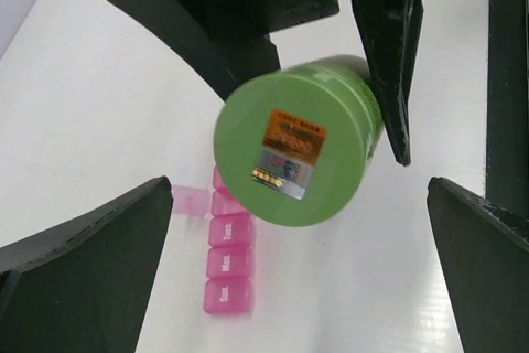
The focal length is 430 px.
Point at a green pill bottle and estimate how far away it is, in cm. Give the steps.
Position in the image: (299, 130)
Endpoints: (280, 72), (321, 221)
Span in the image = √((321 − 280)² + (221 − 72)²) = 155 px
Actual span ≈ 4.9 cm
Depth = focal length × actual span / span in the image = 430 × 4.9 / 155 = 13.6 cm
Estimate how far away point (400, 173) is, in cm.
39.5
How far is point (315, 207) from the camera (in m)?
0.138
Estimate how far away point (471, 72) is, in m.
0.425
